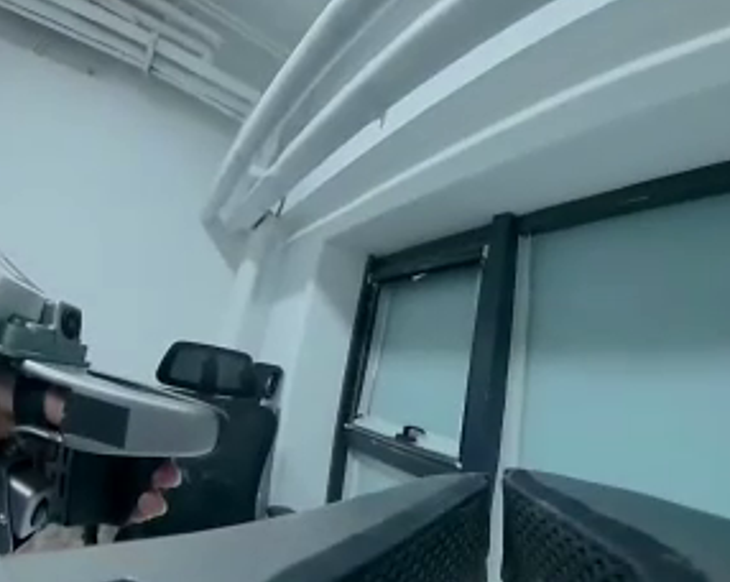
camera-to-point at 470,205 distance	1.3 m
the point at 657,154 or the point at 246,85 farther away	the point at 246,85
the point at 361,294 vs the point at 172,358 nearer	the point at 172,358
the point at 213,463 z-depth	1.3 m
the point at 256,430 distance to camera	1.4 m
